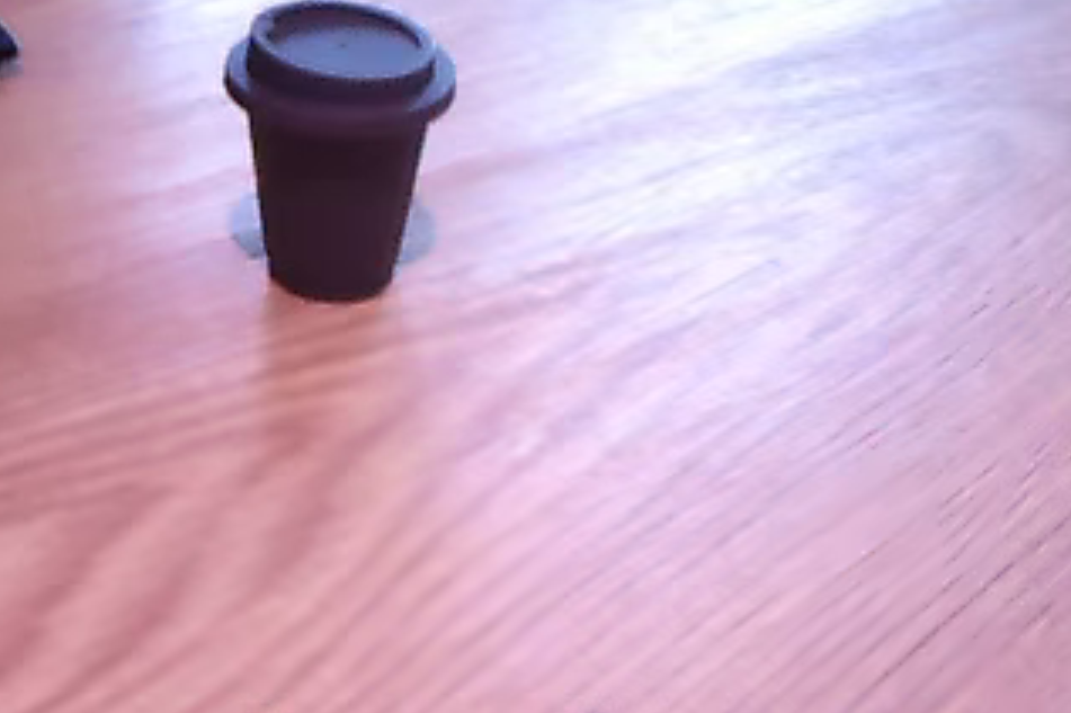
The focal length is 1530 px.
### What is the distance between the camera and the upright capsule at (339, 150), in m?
0.235 m

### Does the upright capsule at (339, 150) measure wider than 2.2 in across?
No

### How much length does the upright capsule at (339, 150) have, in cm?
4.7 cm

